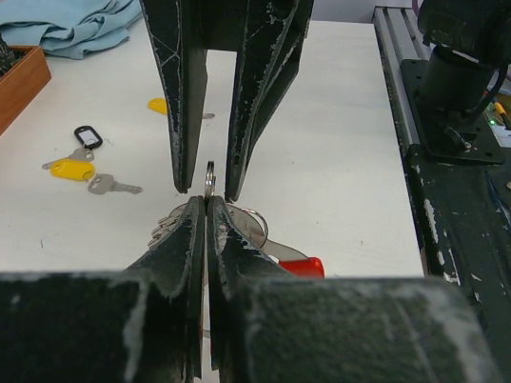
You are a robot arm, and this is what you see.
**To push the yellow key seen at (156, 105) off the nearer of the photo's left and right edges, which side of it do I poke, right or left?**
right

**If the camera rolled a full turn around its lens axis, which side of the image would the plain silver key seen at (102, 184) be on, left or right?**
left

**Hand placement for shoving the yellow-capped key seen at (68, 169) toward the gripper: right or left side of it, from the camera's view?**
left

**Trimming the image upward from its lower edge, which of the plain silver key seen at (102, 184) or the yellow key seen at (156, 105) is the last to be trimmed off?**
the yellow key

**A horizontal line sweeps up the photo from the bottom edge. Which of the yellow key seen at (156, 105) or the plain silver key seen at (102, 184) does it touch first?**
the plain silver key

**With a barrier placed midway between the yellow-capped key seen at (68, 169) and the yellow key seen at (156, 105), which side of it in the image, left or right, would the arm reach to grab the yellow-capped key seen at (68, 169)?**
left

